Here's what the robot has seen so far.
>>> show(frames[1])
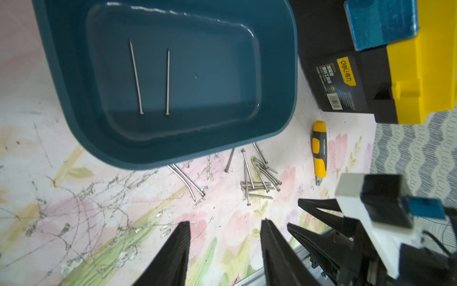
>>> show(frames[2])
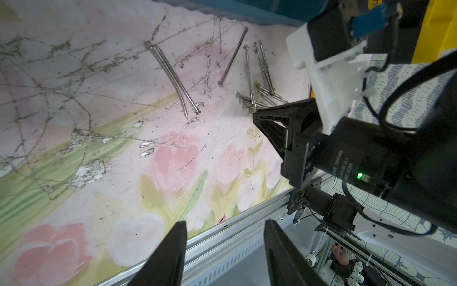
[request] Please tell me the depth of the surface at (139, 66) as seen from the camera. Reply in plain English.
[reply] Approximately 14.2cm.
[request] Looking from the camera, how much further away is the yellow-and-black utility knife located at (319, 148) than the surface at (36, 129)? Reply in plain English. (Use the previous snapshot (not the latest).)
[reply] 20.9cm.
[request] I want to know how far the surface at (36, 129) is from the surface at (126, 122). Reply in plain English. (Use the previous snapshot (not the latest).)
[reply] About 7.2cm.
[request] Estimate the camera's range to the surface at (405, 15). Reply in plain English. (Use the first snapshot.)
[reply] Around 17.1cm.
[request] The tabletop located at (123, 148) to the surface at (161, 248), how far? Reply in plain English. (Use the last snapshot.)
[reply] The distance is about 11.2cm.
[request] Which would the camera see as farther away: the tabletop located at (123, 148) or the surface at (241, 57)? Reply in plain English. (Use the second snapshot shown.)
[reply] The farther one is the surface at (241, 57).
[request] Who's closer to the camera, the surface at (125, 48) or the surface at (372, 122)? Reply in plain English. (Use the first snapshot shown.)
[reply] The surface at (125, 48), I think.
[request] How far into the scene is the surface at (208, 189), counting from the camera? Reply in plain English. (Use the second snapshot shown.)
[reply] Its depth is about 24.1cm.
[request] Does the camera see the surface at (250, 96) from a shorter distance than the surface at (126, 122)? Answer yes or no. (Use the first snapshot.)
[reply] no
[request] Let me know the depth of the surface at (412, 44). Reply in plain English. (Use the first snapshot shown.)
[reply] I'd estimate 18.5cm.
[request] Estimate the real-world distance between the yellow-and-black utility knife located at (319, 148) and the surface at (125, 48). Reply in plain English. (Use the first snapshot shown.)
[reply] ~38.2cm
